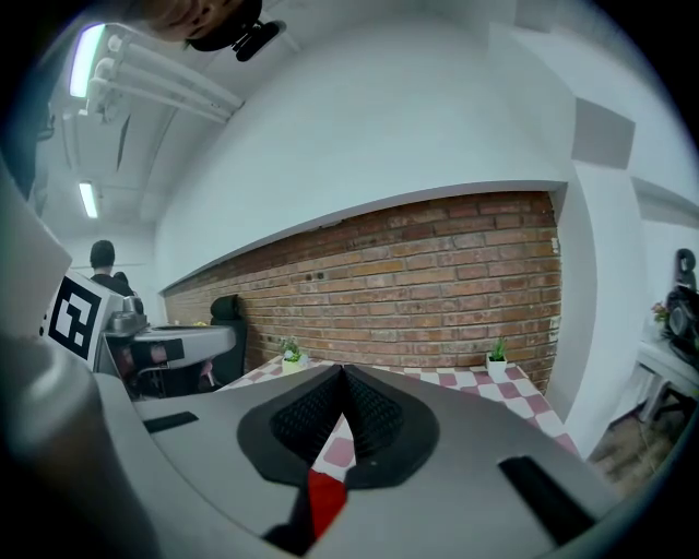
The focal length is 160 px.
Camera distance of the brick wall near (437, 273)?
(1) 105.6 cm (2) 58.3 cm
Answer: 2
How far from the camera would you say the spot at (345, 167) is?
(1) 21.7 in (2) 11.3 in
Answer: 1
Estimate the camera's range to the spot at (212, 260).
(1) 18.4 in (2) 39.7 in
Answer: 2
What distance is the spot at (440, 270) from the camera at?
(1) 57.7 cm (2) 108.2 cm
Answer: 1
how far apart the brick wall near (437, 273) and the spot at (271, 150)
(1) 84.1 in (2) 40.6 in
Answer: 2
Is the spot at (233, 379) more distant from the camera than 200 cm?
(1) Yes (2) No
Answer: 2
